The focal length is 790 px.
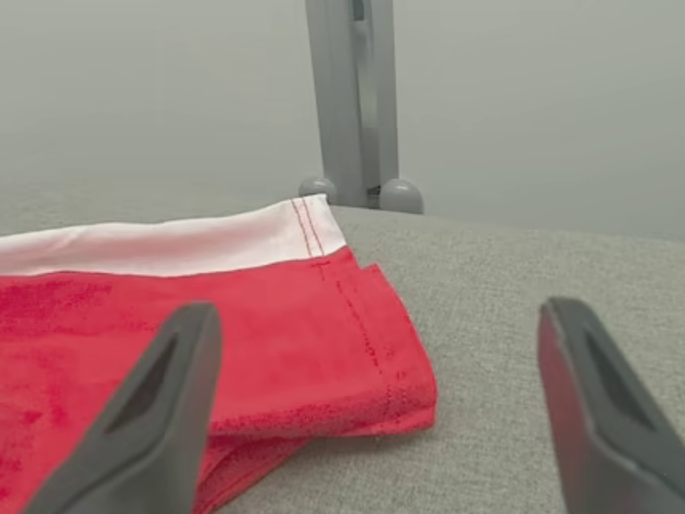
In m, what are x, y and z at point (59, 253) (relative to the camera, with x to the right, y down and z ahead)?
(-0.113, -0.002, 0.320)

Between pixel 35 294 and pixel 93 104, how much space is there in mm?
516

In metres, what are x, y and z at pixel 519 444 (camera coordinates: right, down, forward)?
(0.056, 0.059, 0.247)

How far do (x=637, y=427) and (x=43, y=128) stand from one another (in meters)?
0.815

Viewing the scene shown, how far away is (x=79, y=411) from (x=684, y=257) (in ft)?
0.872

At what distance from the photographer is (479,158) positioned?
26.56 inches

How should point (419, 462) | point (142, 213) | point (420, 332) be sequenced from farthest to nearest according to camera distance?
1. point (142, 213)
2. point (420, 332)
3. point (419, 462)

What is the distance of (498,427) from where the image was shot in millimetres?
254

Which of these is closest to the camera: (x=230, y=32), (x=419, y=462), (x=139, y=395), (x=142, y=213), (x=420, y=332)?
(x=139, y=395)

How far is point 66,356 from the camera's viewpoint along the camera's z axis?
281 millimetres

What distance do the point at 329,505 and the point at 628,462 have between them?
0.534 feet

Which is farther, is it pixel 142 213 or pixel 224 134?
pixel 224 134

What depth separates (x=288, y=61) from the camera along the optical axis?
0.680 metres

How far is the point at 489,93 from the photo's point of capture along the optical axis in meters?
0.641

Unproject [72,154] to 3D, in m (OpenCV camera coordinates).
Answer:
(-0.276, -0.106, 0.816)

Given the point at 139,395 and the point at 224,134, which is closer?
the point at 139,395

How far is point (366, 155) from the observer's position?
718mm

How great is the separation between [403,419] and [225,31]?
51.7 centimetres

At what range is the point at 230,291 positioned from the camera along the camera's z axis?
0.307m

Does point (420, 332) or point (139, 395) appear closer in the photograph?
point (139, 395)

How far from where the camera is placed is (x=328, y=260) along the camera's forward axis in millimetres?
323

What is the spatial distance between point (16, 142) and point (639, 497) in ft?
2.804

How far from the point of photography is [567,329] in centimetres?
9.7
